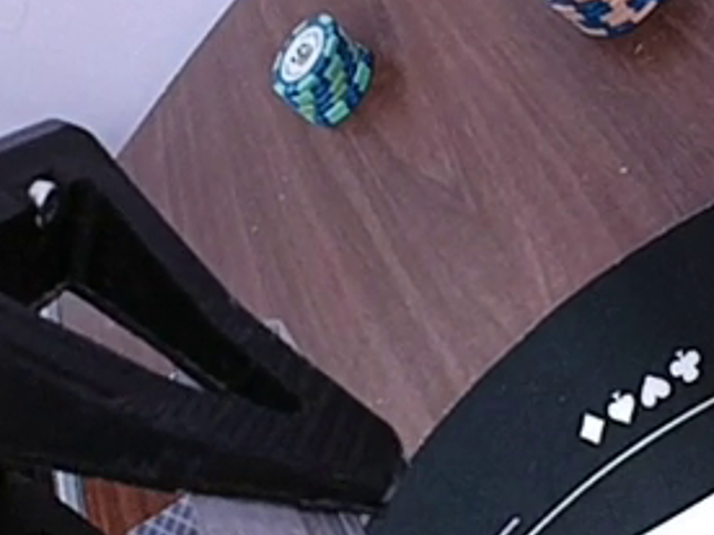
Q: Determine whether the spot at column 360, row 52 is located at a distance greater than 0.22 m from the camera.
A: yes
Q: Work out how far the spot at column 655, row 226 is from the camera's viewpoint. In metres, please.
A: Measured from the camera, the spot at column 655, row 226 is 0.244 m away.
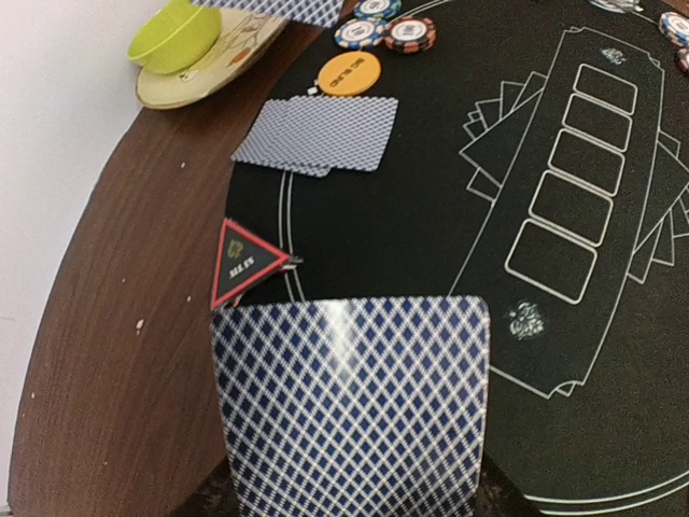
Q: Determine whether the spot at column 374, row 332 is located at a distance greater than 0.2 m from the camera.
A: no
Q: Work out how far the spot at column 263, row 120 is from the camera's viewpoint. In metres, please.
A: Measured from the camera, the spot at column 263, row 120 is 0.261 m away.
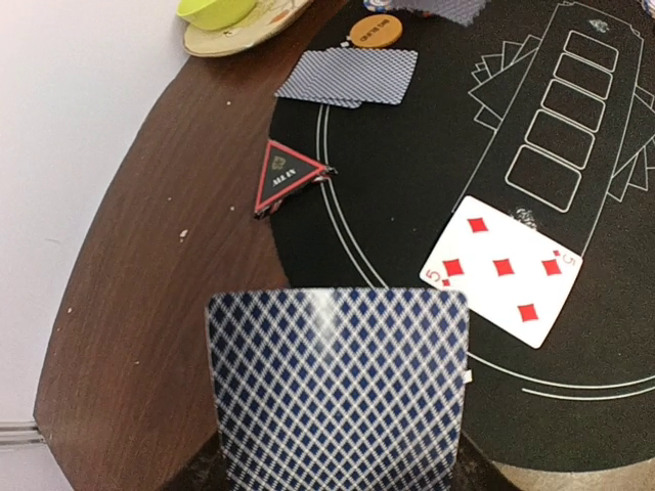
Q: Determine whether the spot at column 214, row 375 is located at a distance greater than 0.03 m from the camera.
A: yes
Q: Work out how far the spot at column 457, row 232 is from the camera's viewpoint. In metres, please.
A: Measured from the camera, the spot at column 457, row 232 is 0.201 m away.
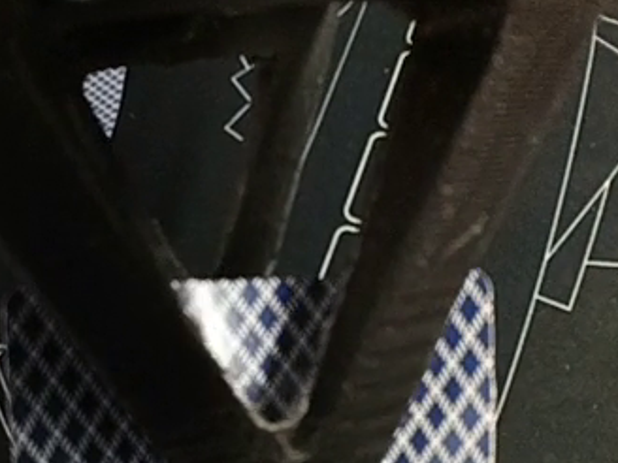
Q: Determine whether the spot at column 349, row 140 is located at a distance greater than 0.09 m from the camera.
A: yes
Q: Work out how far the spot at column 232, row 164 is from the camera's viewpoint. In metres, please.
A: Measured from the camera, the spot at column 232, row 164 is 0.222 m away.
